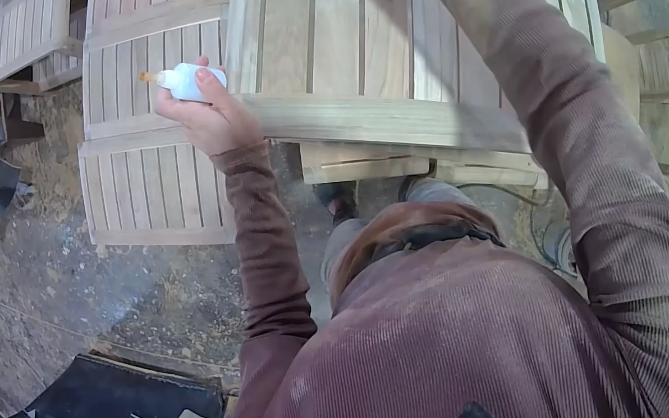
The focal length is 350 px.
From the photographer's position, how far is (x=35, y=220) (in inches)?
49.00

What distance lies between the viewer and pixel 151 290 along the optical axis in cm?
135.0

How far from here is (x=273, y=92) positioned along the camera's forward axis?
32.7 cm

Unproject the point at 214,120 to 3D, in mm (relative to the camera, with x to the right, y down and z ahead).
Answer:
(-107, -79, 289)

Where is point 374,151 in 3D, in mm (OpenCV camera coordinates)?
(96, -135, 802)

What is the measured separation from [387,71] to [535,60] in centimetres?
16.7

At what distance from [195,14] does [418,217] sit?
0.728m

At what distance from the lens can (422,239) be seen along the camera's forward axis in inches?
15.04

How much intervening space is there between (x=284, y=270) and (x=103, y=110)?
76.3 centimetres

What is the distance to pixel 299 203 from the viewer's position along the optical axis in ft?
4.128

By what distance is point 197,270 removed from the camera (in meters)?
1.321

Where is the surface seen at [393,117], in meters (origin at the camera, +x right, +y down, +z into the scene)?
(0.060, -0.091, 0.335)

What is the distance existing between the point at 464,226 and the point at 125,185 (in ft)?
2.681

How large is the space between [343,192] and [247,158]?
0.887 meters

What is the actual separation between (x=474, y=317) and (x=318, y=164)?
2.149 ft

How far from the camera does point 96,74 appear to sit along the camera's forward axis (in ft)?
2.398

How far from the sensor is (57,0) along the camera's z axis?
0.672m

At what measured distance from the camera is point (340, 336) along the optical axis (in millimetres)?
230
